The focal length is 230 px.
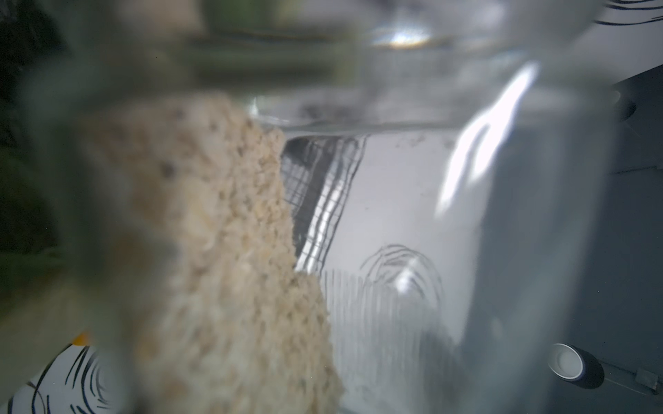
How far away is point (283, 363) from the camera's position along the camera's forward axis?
0.092 m

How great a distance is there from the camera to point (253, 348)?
8.3 centimetres

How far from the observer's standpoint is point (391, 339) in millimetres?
269

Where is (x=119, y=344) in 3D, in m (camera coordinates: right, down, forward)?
(-0.076, 0.048, 0.085)

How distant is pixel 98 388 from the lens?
1.123 ft

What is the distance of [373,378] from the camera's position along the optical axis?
0.267 m

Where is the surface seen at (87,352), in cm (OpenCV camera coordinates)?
(-35.4, 20.4, 34.4)

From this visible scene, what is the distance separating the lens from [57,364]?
1.082ft

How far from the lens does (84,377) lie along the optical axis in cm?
33.8

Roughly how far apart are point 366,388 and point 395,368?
0.773ft

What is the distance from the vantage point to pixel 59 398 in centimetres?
32.7

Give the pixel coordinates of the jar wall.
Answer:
(412, 215)
